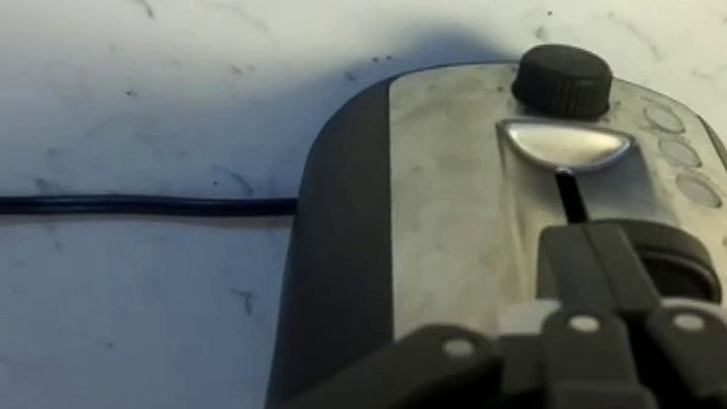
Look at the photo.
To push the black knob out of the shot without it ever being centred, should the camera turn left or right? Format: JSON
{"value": "left"}
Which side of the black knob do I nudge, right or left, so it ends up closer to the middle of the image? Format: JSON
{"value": "right"}
